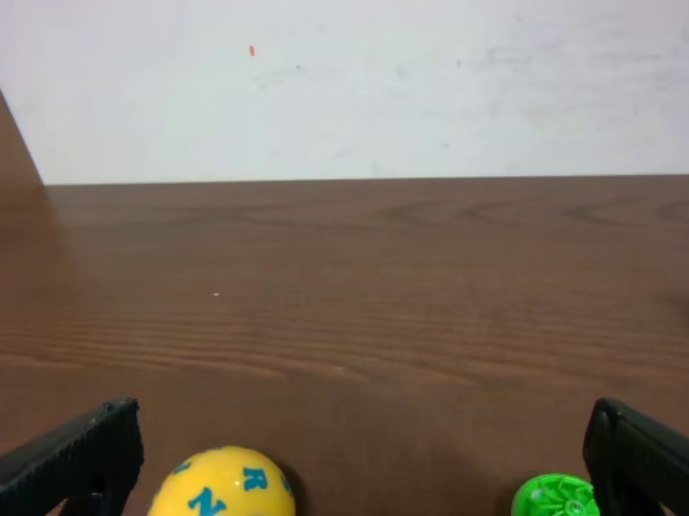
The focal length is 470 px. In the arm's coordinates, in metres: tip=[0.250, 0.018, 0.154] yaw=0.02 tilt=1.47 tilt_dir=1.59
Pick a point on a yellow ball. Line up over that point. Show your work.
Yellow ball: pixel (227, 482)
Going straight down, the gripper lands: below the image
Error right in the image ~ -0.060 m
Error up in the image ~ 0.054 m
Image right, in the arm's axes = (cos(yaw), sin(yaw)) = (cos(0.02), sin(0.02)) = (1.000, 0.020)
Image up, in the arm's axes = (-sin(yaw), cos(yaw)) = (-0.020, 1.000)
Move = error right * image right + error up * image up = -0.060 * (1.000, 0.020) + 0.054 * (-0.020, 1.000) = (-0.061, 0.053) m
Goal = tip + move = (0.250, 0.018) + (-0.061, 0.053) = (0.189, 0.071) m
Distance to move = sqrt((-0.061)**2 + 0.053**2) = 0.081 m
Lined up before the move (within 0.02 m)? 0.081 >= 0.02, so no
